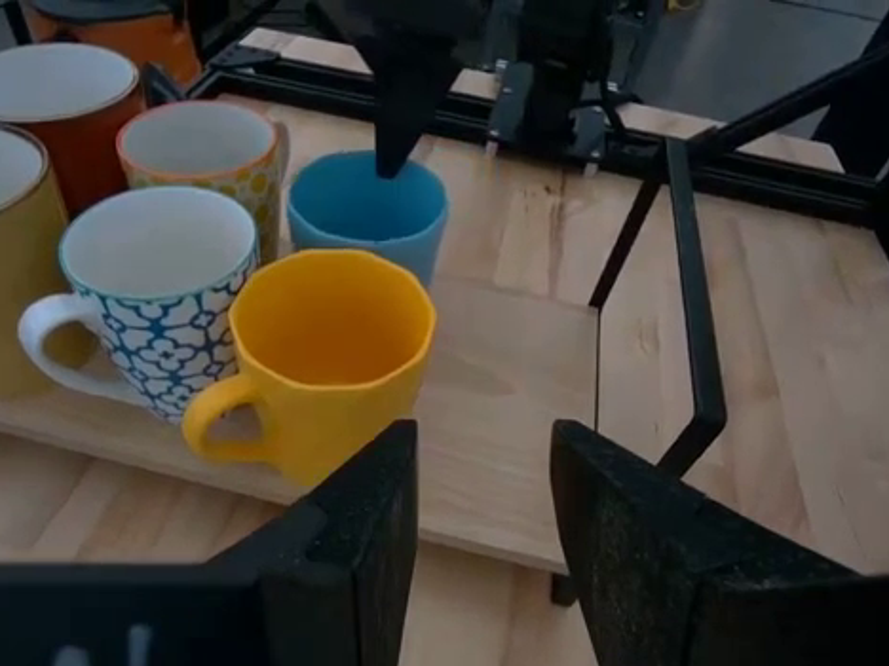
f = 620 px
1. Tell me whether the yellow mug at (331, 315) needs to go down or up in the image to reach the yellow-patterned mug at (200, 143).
up
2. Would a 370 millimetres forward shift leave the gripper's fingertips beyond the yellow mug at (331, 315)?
yes
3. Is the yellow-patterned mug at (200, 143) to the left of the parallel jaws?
yes
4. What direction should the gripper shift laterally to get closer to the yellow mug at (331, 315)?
left
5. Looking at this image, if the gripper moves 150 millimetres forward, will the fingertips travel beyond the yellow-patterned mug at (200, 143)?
no
